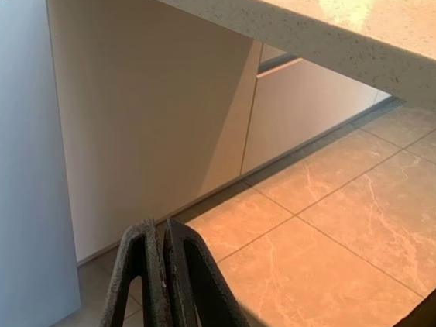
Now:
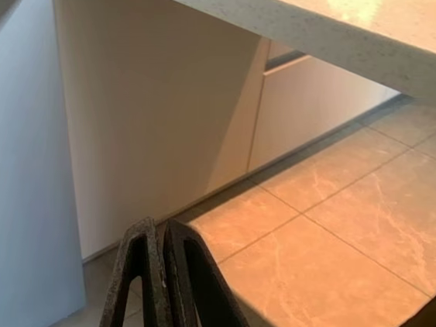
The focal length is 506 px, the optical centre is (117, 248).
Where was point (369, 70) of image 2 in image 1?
[361, 73]
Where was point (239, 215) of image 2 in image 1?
[233, 217]
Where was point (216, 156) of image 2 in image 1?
[210, 159]
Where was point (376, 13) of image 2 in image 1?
[367, 17]
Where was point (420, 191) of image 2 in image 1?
[413, 192]
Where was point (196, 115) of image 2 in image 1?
[190, 117]
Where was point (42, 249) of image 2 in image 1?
[36, 252]
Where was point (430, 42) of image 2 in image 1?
[421, 45]
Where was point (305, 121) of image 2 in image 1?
[298, 123]
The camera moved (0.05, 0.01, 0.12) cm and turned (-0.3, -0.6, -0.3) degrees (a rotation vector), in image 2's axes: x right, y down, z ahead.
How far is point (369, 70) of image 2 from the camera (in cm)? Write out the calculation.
Match in image 1: (361, 73)
Lens distortion: small
Corrected for the turn = (361, 73) rotated by (0.3, 0.6, 0.3) degrees = (369, 70)
Disparity in x = 369 - 369 = 0 px, too small to triangulate
Estimated depth ≈ 46.3 cm
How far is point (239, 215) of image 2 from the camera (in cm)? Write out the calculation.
Match in image 1: (233, 217)
Lens distortion: small
Corrected for the turn = (233, 217) rotated by (0.3, 0.6, 0.3) degrees = (239, 215)
Disparity in x = 239 - 239 = 0 px, too small to triangulate
Estimated depth ≈ 151.6 cm
